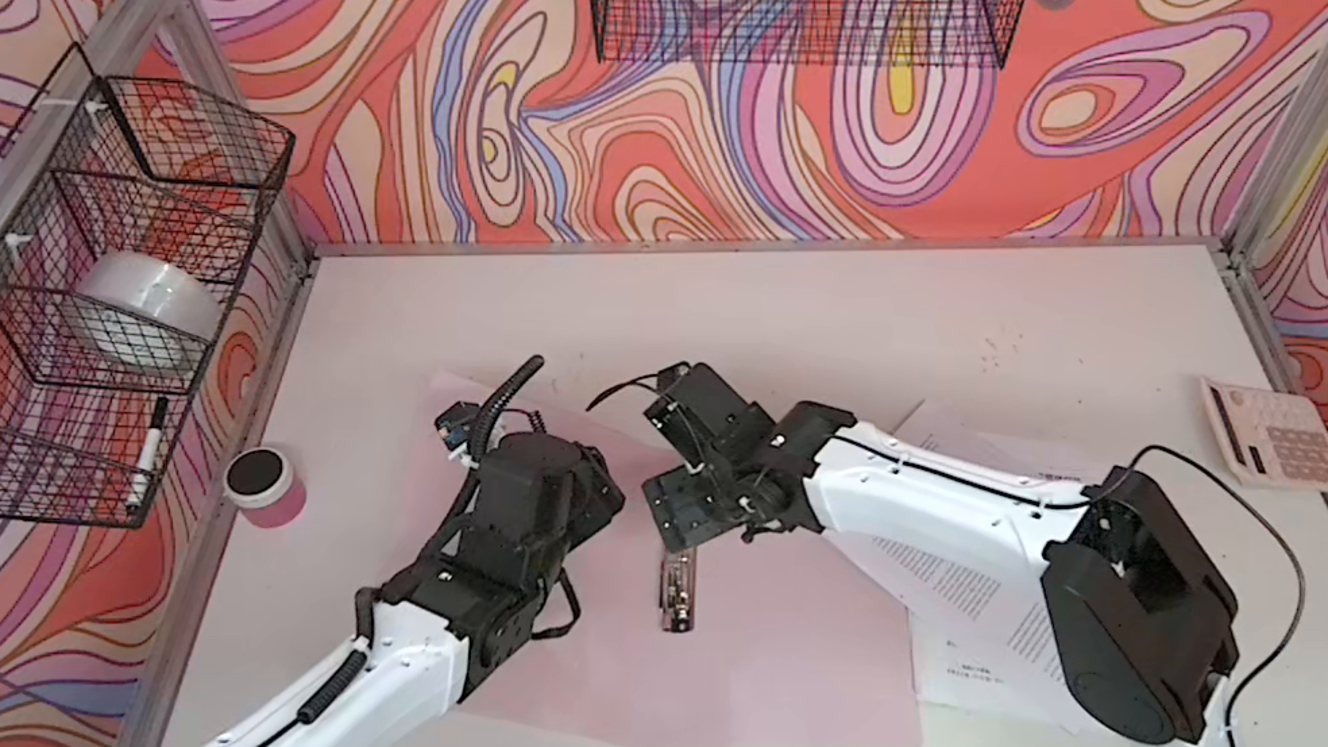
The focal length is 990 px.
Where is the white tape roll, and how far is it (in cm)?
(138, 289), 73.5 cm
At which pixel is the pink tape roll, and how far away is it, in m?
(257, 478), 0.953 m
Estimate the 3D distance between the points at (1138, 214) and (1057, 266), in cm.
12.6
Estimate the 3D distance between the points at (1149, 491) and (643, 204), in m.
0.810
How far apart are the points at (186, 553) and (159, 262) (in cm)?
40.2
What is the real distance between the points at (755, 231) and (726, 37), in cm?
27.4
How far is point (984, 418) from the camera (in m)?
1.088
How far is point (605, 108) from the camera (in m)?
1.135
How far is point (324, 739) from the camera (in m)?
0.490
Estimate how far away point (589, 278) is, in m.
1.261
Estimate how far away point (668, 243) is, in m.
1.279
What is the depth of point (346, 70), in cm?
108.5
